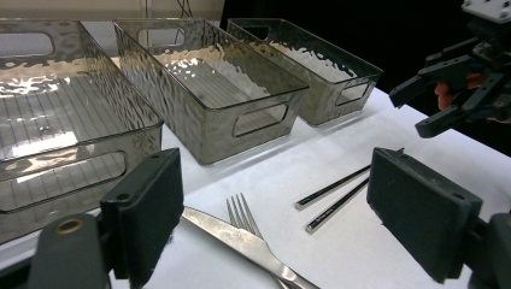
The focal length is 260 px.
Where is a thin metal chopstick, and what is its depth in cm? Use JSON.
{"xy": [312, 198], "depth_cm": 28.9}
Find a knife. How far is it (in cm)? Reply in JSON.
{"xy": [244, 242], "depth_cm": 22.4}
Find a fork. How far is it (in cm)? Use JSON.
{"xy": [241, 218], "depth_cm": 25.2}
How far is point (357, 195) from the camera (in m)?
0.310
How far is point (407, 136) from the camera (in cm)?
44.6
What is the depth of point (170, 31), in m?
0.441
